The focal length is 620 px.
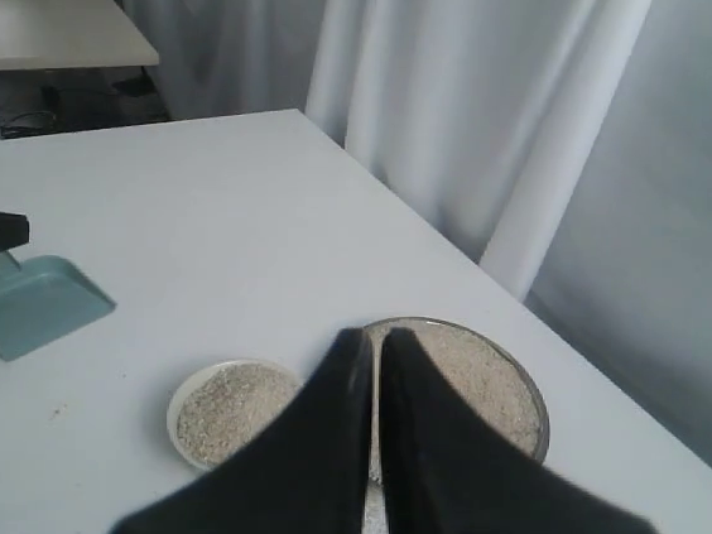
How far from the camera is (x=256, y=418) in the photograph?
1.878ft

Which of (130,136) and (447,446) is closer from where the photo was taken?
(447,446)

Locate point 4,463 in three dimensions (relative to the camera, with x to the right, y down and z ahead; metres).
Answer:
(-0.302, 0.168, 0.556)

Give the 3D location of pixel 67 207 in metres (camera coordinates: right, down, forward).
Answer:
(-0.390, -0.081, 0.852)

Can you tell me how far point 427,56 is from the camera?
868 mm

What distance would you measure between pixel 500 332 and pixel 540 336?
0.053 meters

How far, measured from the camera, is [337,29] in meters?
1.056

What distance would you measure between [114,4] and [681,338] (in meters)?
1.497

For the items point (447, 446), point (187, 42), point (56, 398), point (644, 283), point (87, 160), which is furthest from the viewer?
point (187, 42)

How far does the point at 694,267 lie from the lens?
67.8 cm

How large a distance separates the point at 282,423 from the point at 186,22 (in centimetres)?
203.1

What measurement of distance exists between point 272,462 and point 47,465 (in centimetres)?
57.4

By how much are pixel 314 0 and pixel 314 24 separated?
0.044m

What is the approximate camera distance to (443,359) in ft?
2.243

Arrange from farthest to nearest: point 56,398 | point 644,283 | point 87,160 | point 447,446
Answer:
point 87,160, point 644,283, point 56,398, point 447,446

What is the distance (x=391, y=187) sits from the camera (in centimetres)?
103.3

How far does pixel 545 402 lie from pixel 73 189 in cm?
68.7

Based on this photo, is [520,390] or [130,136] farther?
[130,136]

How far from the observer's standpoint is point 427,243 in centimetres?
91.0

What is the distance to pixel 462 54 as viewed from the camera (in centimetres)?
84.8

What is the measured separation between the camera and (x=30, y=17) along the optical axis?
4.641 feet

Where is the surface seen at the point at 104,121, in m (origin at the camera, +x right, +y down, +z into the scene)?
(-1.009, -0.583, 2.500)

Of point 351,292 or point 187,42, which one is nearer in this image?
point 351,292
